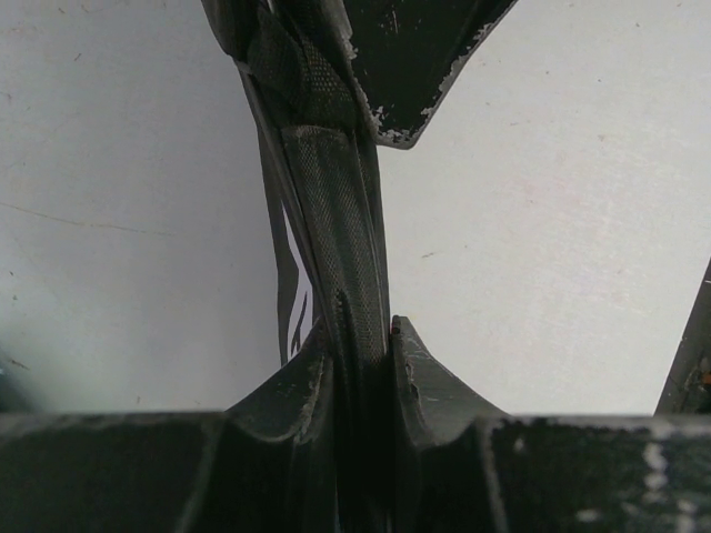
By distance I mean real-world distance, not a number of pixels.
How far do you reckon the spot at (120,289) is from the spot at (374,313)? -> 298 mm
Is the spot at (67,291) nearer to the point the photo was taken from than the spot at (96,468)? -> no
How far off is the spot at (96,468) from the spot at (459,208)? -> 299 mm
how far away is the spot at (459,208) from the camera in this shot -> 314 mm
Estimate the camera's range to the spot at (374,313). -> 110 mm
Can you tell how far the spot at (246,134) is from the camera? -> 337 mm
